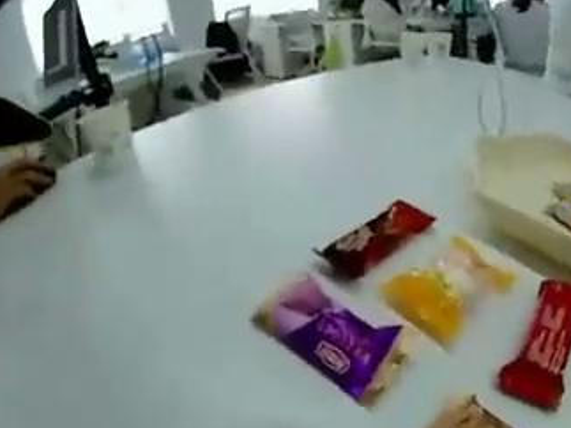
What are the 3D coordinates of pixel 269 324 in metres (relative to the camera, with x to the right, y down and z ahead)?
(-0.009, 0.060, 0.198)

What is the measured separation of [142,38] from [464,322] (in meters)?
4.804

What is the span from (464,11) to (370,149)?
3.800 metres

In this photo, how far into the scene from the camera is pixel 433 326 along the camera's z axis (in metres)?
0.179

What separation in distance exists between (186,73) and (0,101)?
224.0 centimetres

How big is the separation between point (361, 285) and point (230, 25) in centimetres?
248.9

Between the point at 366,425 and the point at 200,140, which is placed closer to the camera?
the point at 366,425

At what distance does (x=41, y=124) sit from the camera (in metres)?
0.141

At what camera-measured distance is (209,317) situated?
0.217 m

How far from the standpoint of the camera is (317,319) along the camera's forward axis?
18.3cm

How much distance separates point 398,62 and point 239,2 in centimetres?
463.8

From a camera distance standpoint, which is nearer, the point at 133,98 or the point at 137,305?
the point at 137,305

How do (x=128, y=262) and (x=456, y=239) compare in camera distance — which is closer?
(x=456, y=239)

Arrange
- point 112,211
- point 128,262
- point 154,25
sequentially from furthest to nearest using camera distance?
point 154,25 → point 112,211 → point 128,262

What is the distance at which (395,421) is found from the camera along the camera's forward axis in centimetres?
14.3

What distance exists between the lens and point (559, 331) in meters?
0.151

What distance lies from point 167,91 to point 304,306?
2.584 metres

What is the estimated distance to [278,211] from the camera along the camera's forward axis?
0.311 m

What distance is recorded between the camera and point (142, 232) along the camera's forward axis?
12.49 inches

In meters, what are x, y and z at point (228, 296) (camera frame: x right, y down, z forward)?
(-0.036, 0.052, 0.232)

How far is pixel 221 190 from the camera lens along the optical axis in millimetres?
362

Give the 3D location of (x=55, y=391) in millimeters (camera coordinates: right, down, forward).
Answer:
(-142, 102, 177)

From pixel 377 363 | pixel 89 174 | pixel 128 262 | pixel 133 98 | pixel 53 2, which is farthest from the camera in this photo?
pixel 133 98
